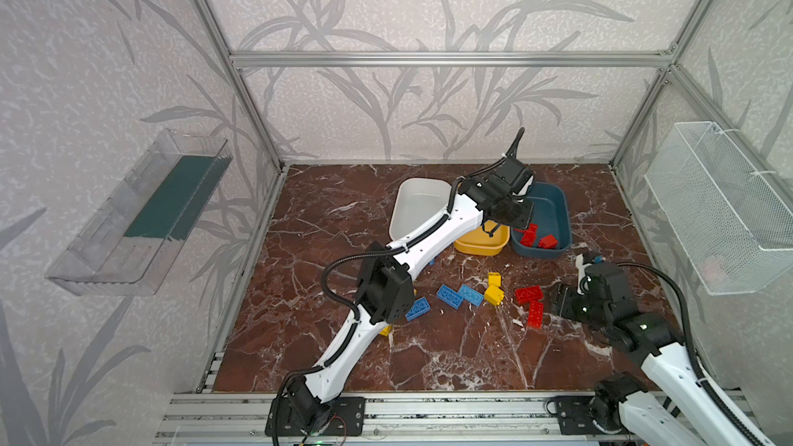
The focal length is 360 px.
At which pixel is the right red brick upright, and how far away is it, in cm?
(536, 313), 87.4 cm
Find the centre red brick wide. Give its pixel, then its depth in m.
(534, 293), 0.910 m
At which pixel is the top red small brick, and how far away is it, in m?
(549, 241), 0.988 m
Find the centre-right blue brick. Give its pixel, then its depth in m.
(466, 292), 0.930 m
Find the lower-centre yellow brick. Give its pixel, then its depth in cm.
(493, 293), 90.3 cm
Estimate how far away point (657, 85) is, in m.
1.010
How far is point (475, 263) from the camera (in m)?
0.990
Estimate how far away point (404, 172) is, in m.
1.208
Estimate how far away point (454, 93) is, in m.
1.069
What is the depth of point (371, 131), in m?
1.179
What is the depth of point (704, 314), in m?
0.889
